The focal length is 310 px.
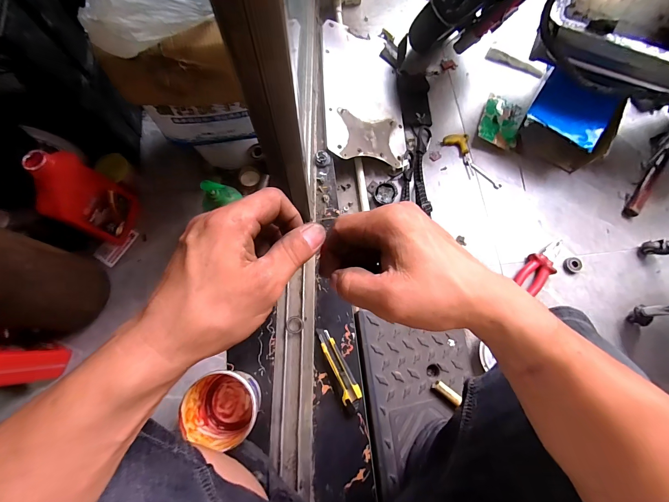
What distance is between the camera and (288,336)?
2.071 feet

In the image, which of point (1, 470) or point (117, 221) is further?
point (117, 221)

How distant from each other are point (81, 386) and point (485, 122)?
38.80 inches

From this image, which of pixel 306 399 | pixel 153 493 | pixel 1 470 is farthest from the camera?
pixel 306 399

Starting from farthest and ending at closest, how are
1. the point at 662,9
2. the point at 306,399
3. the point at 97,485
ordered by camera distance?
the point at 662,9
the point at 306,399
the point at 97,485

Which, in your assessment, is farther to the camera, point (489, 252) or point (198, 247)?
point (489, 252)

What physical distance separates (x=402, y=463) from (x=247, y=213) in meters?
0.606

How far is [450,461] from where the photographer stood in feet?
1.137

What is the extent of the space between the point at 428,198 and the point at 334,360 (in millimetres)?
482

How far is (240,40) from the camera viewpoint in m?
0.279

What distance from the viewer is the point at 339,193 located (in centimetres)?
81.5

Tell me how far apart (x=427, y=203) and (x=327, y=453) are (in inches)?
23.61

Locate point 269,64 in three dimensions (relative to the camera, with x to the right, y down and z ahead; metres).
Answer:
(-0.063, -0.182, 0.304)

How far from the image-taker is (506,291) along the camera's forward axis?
0.215m

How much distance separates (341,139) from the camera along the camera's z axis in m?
0.764

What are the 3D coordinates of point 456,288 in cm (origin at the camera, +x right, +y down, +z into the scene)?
(8.1, 2.5, 20.4)

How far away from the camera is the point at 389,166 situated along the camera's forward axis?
0.833 metres

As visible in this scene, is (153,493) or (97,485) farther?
(153,493)

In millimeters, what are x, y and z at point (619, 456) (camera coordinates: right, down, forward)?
(195, 140, 212)

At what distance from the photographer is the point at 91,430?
164mm

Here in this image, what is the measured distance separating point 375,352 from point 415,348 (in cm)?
9.2

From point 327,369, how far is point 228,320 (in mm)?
474

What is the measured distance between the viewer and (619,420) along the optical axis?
0.205 meters
